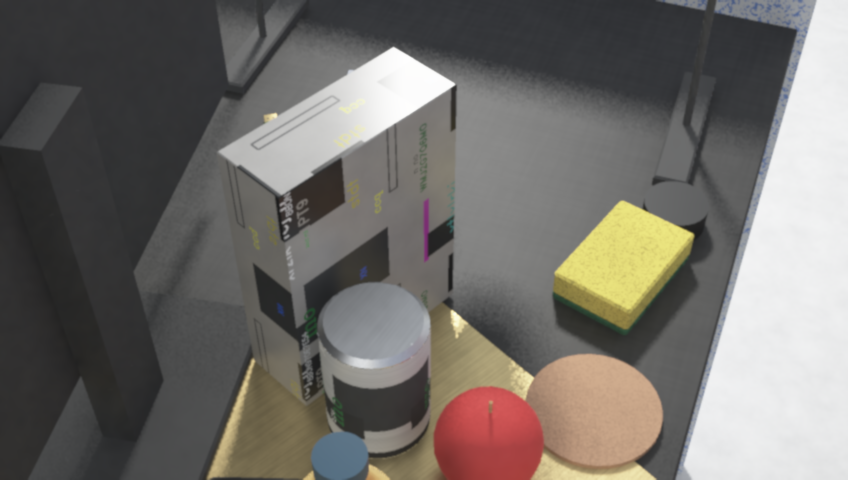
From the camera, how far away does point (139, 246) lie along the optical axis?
816 millimetres

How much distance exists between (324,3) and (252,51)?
120 mm

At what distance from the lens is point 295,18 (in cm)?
115.8

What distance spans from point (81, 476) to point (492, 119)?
495 millimetres

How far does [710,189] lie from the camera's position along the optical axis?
985mm

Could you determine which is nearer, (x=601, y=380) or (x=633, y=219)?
(x=601, y=380)

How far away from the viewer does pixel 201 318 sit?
2.849 ft

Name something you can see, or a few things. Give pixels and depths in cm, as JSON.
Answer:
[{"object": "box", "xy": [342, 206], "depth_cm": 72.4}, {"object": "can", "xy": [376, 366], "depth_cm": 71.2}]

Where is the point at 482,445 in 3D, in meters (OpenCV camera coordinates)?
(0.038, 0.132, 0.723)

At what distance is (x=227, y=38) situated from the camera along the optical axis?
1.146m

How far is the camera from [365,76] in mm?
755

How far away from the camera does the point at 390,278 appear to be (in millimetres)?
815

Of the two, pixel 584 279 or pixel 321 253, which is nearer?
pixel 321 253

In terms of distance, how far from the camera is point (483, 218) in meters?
0.961

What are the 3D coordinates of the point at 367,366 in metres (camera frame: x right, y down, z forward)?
(-0.036, 0.080, 0.712)

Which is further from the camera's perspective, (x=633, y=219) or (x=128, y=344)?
(x=633, y=219)

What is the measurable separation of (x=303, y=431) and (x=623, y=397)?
0.233 m

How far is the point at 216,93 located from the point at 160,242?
0.133 metres
